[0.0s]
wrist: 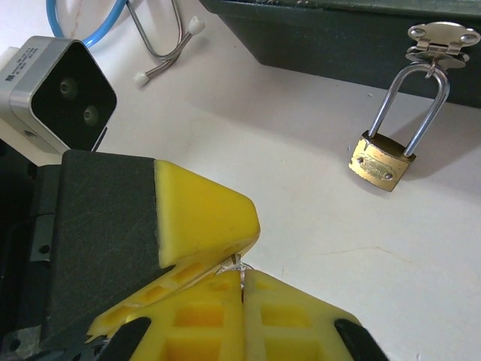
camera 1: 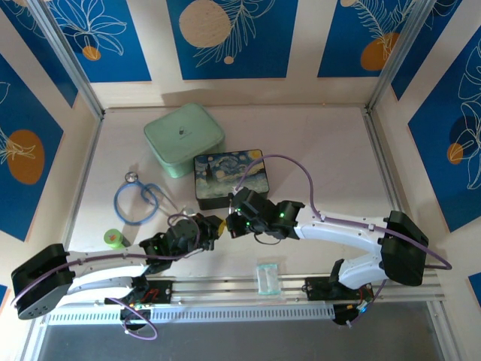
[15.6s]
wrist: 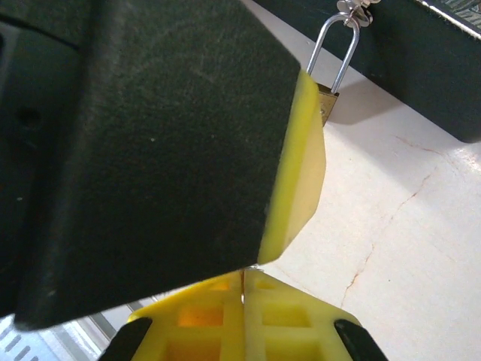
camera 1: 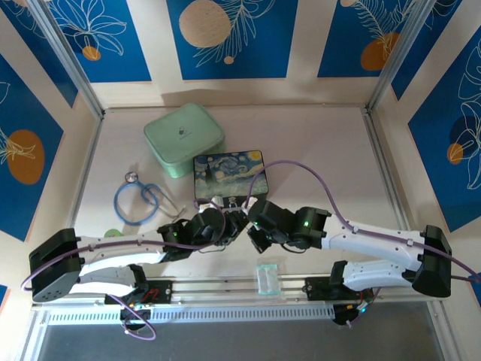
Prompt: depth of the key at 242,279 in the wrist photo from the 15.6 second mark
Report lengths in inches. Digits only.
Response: 3.3

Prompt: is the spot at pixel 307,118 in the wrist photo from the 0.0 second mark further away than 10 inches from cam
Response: no

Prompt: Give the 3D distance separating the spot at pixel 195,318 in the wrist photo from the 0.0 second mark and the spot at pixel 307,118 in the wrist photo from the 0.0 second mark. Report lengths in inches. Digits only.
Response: 6.4

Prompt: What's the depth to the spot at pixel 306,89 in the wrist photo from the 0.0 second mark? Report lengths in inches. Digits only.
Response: 8.1

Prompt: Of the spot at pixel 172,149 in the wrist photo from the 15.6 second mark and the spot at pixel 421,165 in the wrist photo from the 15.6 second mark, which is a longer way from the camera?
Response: spot at pixel 421,165 in the wrist photo from the 15.6 second mark

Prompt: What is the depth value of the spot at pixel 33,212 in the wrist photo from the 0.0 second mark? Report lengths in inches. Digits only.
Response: 3.8

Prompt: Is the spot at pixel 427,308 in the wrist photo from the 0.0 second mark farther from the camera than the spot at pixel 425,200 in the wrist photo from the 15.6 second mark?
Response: no

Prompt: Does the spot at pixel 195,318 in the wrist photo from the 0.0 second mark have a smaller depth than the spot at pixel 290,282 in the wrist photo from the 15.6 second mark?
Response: yes

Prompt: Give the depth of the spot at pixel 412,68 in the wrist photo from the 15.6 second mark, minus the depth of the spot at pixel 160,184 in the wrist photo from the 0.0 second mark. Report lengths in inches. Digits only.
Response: 3.7

